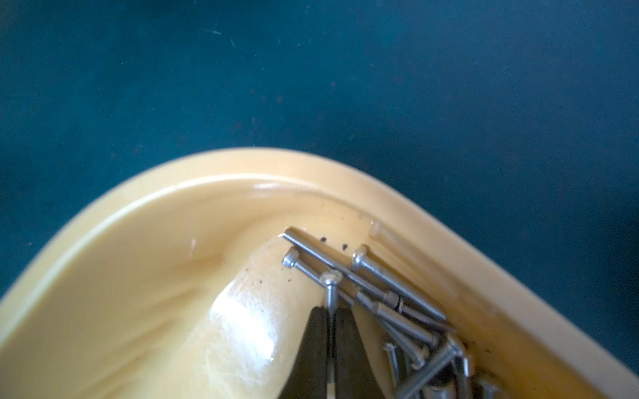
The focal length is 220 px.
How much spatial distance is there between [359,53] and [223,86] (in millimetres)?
73

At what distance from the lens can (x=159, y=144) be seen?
113 millimetres

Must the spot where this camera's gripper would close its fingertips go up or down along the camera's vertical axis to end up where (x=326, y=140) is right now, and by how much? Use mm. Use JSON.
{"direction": "up", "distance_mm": 76}

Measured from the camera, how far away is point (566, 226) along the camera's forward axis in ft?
0.346

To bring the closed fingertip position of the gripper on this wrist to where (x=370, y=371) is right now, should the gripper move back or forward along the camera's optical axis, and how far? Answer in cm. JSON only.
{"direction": "back", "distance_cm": 3.3}

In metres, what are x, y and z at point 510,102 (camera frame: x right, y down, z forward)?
(0.093, -0.044, 0.112)

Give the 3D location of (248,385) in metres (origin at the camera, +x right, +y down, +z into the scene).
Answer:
(-0.034, 0.079, 0.100)

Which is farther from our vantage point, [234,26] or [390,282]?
[234,26]

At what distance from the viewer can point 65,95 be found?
0.386 feet

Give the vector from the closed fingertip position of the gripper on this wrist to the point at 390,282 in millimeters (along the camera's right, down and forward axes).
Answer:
(28, -16, 1)

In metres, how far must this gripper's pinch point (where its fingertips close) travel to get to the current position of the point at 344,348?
0.027

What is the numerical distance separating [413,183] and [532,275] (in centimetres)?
6.7

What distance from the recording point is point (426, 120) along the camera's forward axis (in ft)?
0.368

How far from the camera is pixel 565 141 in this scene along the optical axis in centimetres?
10.9

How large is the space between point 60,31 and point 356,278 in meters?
0.198

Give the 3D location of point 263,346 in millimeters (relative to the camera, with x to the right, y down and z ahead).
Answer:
(-28, 64, 101)

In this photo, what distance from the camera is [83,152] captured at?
114 mm

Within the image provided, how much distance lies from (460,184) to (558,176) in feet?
0.155

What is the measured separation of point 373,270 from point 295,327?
1.70 inches

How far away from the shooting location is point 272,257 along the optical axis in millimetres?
103

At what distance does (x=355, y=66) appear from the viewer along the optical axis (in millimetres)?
116

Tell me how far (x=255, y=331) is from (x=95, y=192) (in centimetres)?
10.2

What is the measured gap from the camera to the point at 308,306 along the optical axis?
0.335ft

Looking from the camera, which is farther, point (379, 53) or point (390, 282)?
point (379, 53)
